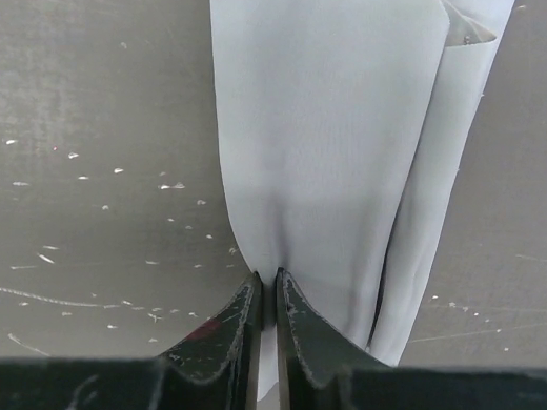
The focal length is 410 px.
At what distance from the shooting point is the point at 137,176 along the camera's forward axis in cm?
12.5

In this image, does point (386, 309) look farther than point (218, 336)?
Yes

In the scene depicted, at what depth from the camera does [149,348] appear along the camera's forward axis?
0.495 ft

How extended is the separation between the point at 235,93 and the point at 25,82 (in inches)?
2.16

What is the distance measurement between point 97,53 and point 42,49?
0.043 ft

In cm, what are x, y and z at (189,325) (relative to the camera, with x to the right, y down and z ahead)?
(-3.1, 4.5, 15.1)

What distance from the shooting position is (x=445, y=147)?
14.2 cm

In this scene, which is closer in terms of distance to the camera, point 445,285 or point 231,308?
point 231,308

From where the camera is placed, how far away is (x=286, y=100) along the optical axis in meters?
0.124

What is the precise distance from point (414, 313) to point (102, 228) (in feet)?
0.422

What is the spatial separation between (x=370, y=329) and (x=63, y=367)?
0.502 ft

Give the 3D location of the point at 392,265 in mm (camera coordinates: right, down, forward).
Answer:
(46, 24, 158)

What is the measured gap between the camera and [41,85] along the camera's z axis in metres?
0.110

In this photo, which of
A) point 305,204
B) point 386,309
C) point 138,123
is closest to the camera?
point 138,123

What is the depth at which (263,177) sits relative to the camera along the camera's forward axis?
0.433ft

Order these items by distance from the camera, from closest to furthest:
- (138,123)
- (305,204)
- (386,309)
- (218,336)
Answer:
(218,336), (138,123), (305,204), (386,309)

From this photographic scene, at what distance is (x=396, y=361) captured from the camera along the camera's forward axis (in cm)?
18.2

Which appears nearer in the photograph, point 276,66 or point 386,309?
point 276,66

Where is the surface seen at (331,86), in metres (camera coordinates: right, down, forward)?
(0.018, -0.035, 0.125)

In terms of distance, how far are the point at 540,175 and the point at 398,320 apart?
0.266ft

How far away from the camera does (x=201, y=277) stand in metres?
0.144

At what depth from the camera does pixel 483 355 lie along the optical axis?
199mm
